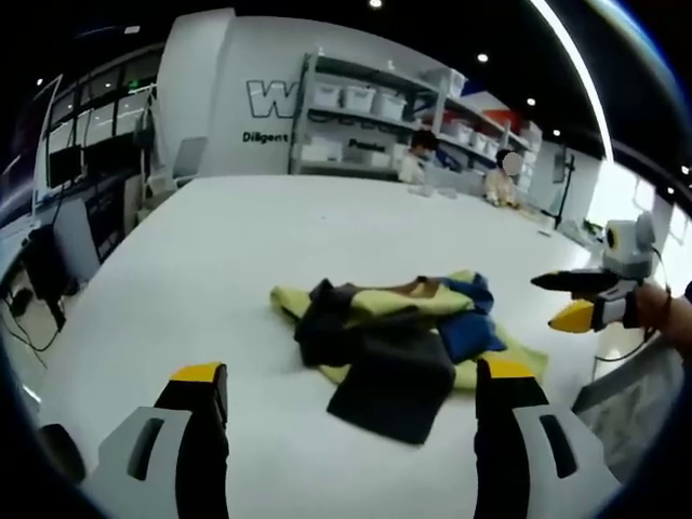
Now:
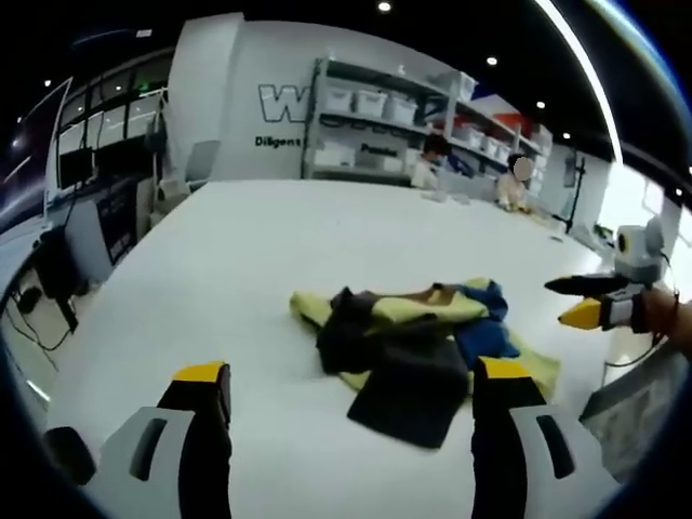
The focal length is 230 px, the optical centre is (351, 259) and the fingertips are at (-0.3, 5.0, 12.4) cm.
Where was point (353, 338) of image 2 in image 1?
[332, 331]
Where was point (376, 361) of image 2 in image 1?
[356, 354]
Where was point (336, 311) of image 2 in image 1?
[315, 303]
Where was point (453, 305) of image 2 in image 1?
[437, 298]
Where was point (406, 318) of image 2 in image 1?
[387, 310]
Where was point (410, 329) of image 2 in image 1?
[391, 321]
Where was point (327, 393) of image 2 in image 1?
[306, 387]
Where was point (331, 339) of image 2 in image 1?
[309, 332]
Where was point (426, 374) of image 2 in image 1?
[408, 368]
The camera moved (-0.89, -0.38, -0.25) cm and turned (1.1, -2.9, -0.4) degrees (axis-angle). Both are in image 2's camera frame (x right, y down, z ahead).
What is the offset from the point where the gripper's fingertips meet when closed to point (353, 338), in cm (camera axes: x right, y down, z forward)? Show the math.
Same point in image 1: (332, 331)
Lens distortion: small
With the camera's turn undone = (332, 331) rotated by (-1.1, 2.9, 0.4) degrees = (343, 336)
Parallax in x = 343 - 353 = -10 px
Pixels from centre = 343 - 351 = -8 px
Depth = (focal length × move right - pixels from centre × move ahead) / parallax = (230 × (-0.89) - (-8) × (-0.25)) / (-10) = (-204.7 - 2) / (-10) = -206.7 / (-10) = 20.7 cm
Right of the camera ≈ 0.2 cm
Down from the camera ≈ 7.5 cm
From the fingertips = (right, down, depth) - fingertips = (0.2, 7.5, 20.7) - (-0.3, 5.0, 12.4) = (0.5, 2.5, 8.3) cm
If I closed now, would that point be between the fingertips? no
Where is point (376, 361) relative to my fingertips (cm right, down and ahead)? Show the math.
Same point in image 1: (356, 354)
Lens distortion: small
With the camera's turn undone = (356, 354) rotated by (-1.1, 2.9, 0.4) degrees = (367, 360)
Parallax in x = 367 - 376 = -9 px, too small to triangulate
Estimated depth ≈ 17.7 cm
Right of the camera ≈ 2.1 cm
Down from the camera ≈ 8.5 cm
From the fingertips = (right, down, depth) - fingertips = (2.1, 8.5, 17.7) - (-0.3, 5.0, 12.4) = (2.4, 3.5, 5.3) cm
If I closed now, would that point be between the fingertips? no
